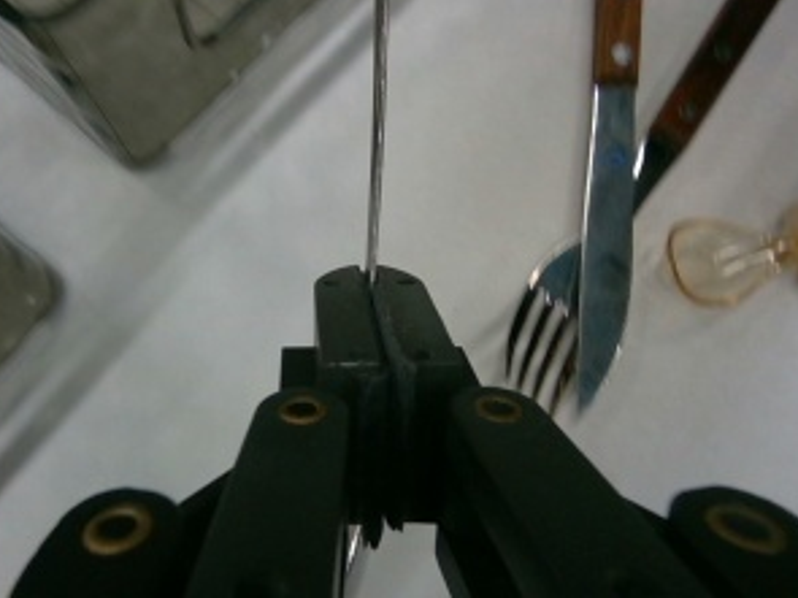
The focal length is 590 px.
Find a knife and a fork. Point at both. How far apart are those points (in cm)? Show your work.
Knife: at (609, 198), depth: about 18.4 cm
Fork: at (542, 334), depth: about 17.9 cm
Offset across the image: about 4.8 cm
Depth offset = 18.4 - 17.9 = 0.5 cm
Straight-line distance = sqrt(offset across the image^2 + depth offset^2) = sqrt(4.8^2 + 0.5^2) = 4.8 cm
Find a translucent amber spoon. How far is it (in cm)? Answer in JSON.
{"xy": [723, 255], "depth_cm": 18.6}
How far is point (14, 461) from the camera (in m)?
0.170
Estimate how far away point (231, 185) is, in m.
0.192
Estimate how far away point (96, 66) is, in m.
0.140
